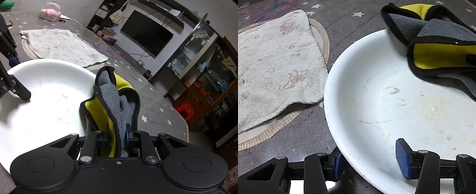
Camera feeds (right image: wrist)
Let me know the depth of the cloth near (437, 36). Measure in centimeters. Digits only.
17.9
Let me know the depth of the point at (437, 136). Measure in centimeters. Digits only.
17.1
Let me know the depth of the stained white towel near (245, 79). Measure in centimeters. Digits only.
24.5
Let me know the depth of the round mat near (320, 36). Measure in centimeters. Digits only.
30.1
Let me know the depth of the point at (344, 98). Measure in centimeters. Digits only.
17.4
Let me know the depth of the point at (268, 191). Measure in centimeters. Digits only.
6.1
